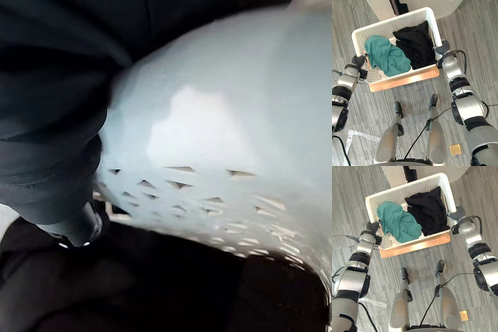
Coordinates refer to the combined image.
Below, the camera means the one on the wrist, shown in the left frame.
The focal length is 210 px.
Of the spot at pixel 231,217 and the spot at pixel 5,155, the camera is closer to the spot at pixel 5,155.
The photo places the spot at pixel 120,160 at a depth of 7.2 cm.
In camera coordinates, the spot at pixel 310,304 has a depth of 9.6 cm.
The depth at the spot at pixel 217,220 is 8.6 cm.
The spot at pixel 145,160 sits 6.7 cm from the camera.
